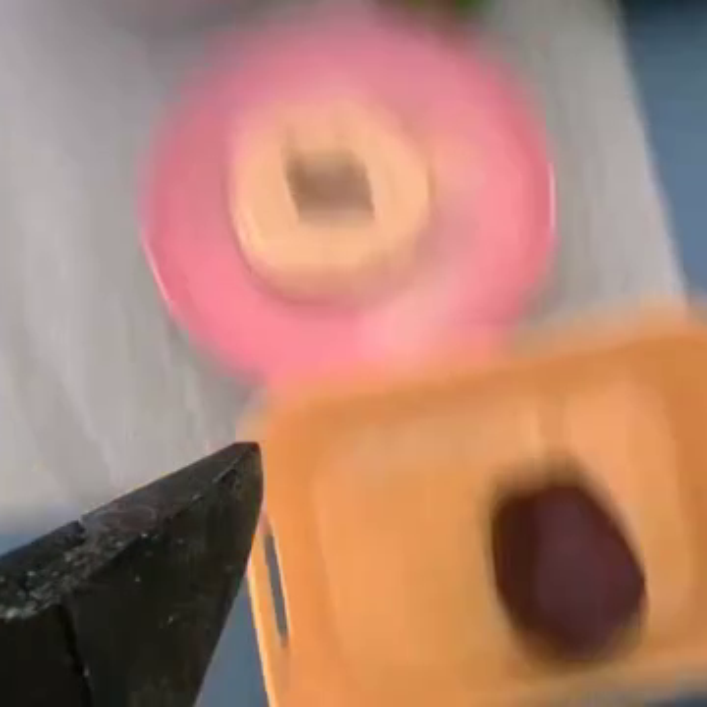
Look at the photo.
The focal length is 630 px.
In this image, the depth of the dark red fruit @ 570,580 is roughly 255 mm.
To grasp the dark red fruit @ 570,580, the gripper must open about 56 mm.
